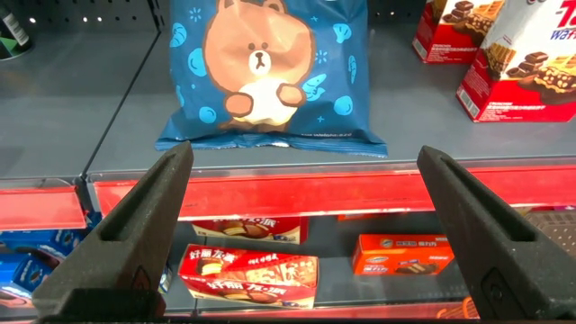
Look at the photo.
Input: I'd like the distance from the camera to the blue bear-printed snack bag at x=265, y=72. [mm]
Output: That's 231 millimetres.
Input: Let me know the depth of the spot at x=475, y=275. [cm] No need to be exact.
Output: It's roughly 8 centimetres from the lens.
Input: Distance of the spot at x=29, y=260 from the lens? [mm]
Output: Close to 508 millimetres.
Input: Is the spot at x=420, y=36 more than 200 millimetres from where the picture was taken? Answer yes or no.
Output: Yes.
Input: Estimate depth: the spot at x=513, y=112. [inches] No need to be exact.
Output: Estimated at 11 inches.
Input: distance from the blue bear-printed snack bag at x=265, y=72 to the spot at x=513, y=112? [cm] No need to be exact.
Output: They're about 24 centimetres apart.
